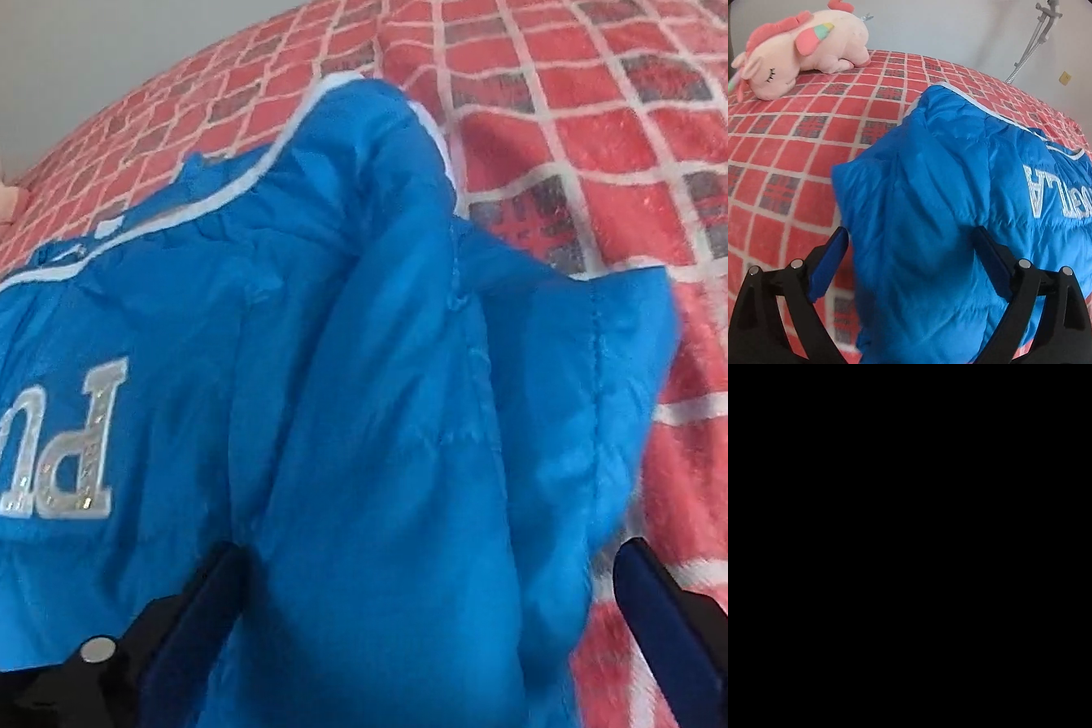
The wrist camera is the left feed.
Is the spot at pixel (574, 136) out past 0.4 m from the camera? Return a boolean. Answer: False
Looking at this photo, what's the depth of the spot at pixel (402, 215)? In m, please. Answer: 0.123
what is distance of the jacket @ (348, 422) to the camera
In m, please. Answer: 0.104
How long would a straight line from the spot at pixel (163, 284) to the jacket @ (348, 422) be? In m, please. Answer: 0.095
Tell me how much more distant the spot at pixel (163, 284) is than the spot at pixel (583, 470). In m, please. Answer: 0.071
What is the depth value of the spot at pixel (177, 163)? In m, please. Answer: 0.318
Tell me the distance from the viewpoint to the spot at pixel (684, 486). In m, please. Answer: 0.115
